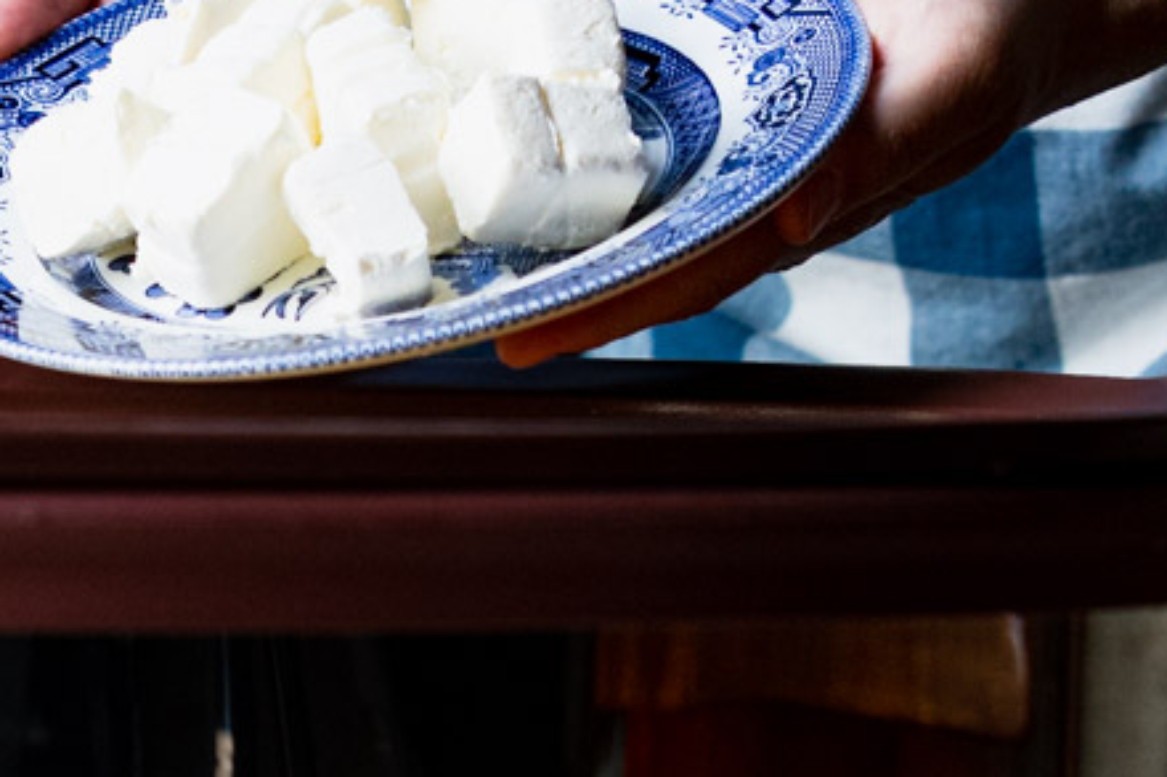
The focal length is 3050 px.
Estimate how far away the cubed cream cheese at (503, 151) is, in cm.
60.2
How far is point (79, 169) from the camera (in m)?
0.641
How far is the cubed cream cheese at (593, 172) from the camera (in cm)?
60.7
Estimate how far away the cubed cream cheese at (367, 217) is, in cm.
59.3
